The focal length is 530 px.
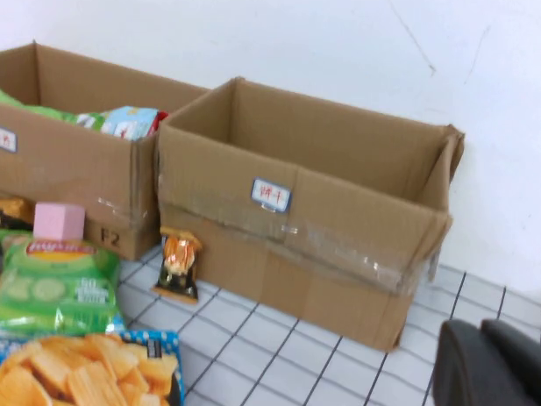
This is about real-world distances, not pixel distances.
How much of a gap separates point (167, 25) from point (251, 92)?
0.465 feet

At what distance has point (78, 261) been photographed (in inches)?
19.98

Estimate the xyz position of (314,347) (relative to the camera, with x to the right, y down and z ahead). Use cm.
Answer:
(4.5, 14.9, 54.6)

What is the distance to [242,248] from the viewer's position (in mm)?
546

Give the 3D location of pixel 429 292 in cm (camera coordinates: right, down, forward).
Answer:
(19.1, 10.8, 64.3)

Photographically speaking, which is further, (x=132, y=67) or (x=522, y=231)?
(x=132, y=67)

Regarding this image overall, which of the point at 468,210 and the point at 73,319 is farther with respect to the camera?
the point at 468,210

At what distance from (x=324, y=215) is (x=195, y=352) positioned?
18.6 cm

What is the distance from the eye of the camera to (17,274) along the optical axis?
1.589ft

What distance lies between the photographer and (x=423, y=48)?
1.881 feet

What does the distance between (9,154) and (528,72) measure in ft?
1.780

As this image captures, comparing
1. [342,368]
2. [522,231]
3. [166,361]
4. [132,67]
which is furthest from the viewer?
[132,67]

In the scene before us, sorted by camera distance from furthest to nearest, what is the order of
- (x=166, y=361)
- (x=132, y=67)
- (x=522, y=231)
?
(x=132, y=67) > (x=522, y=231) > (x=166, y=361)

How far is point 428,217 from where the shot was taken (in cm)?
44.2

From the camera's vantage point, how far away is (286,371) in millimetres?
517

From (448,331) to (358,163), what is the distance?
0.540m

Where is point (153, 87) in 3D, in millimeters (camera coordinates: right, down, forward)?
(-156, -154, 710)

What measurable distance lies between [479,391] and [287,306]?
489mm

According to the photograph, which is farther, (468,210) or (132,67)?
(132,67)

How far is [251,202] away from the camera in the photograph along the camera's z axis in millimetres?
508

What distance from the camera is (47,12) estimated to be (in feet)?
2.438

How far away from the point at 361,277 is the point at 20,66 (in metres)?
0.576

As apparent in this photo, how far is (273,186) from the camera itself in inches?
19.19
